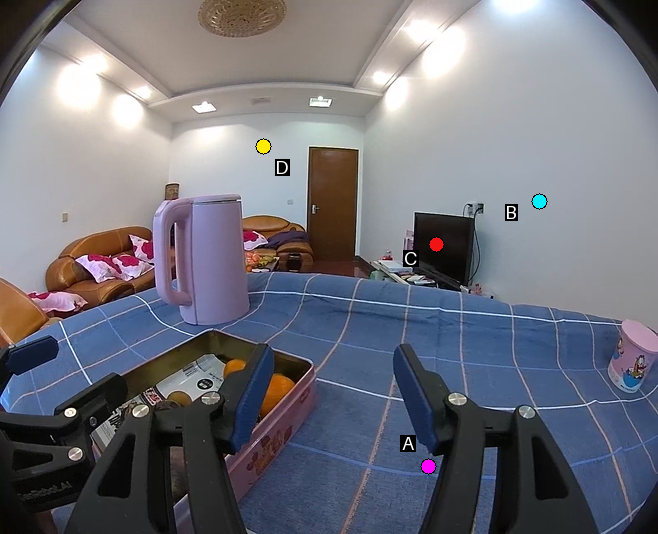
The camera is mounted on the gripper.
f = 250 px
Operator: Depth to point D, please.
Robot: 3.74 metres.
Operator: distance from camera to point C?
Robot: 1.75 metres.
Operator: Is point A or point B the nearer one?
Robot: Point A.
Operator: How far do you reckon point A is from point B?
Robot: 1.38 metres.
